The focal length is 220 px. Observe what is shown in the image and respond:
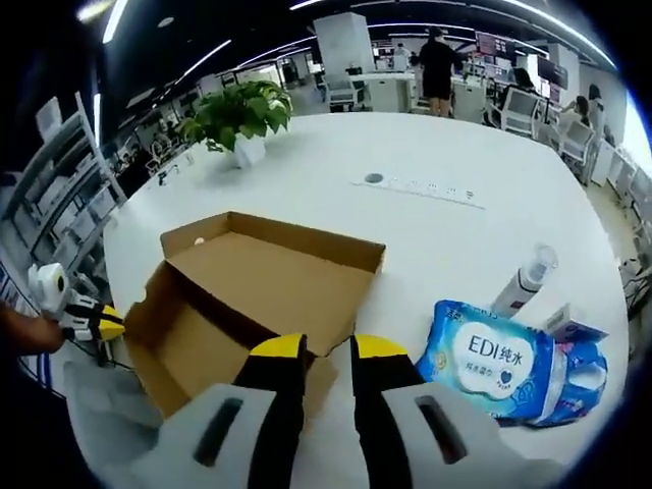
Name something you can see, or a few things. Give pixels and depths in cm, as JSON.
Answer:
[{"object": "round white office table", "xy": [429, 224], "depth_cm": 33.0}, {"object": "open brown cardboard shoe box", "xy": [261, 290], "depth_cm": 22.5}]

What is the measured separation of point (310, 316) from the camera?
0.192 m

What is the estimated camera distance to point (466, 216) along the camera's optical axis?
32.3 cm

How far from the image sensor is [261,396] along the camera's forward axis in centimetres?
5.2

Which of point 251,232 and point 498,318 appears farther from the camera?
point 251,232

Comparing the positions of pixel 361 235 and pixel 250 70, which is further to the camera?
pixel 250 70

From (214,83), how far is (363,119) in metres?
6.775

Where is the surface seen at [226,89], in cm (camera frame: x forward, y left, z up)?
(45.3, 28.9, 43.7)

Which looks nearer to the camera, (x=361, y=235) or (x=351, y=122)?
(x=361, y=235)

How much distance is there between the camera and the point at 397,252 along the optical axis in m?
0.307

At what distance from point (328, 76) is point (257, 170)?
2.966m

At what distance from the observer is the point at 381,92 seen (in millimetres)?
2371

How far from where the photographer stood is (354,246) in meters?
0.281

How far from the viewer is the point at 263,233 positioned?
1.163 feet

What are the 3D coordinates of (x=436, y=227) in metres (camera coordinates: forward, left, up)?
(0.321, -0.180, 0.022)

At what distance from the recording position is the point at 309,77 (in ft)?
14.466

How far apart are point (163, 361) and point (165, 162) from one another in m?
6.093

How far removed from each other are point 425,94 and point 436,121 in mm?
1931
